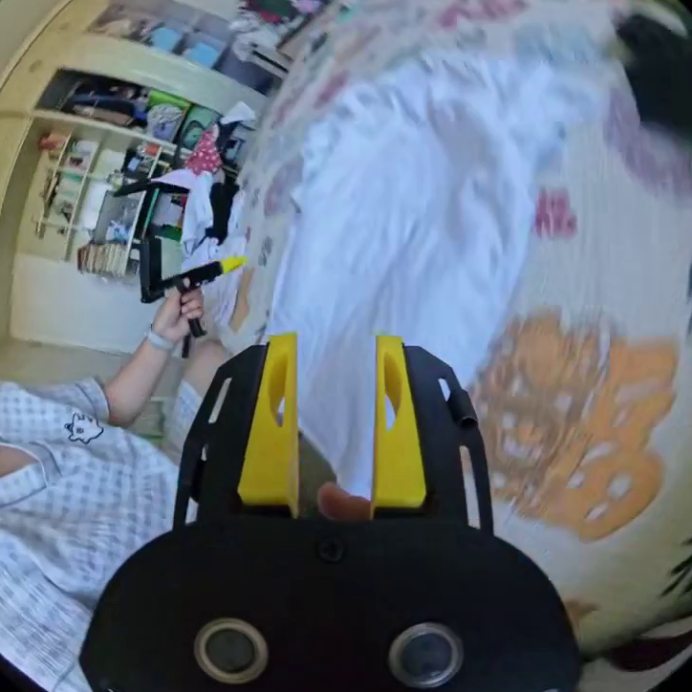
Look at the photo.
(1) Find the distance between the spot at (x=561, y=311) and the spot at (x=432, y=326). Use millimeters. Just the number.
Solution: 129
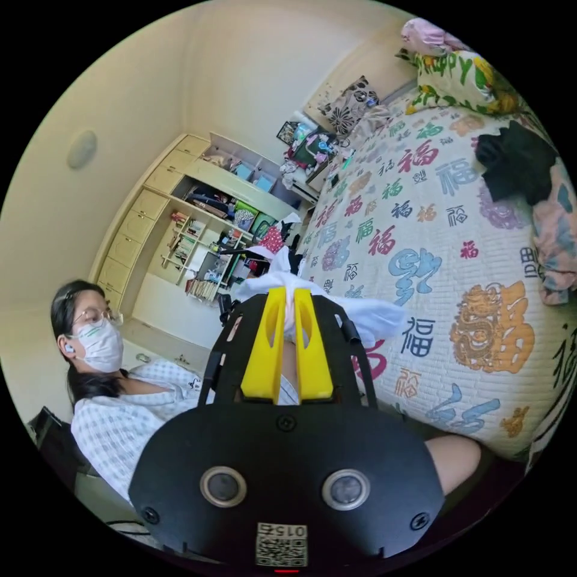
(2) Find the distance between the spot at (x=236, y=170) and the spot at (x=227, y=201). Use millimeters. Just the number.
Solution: 635
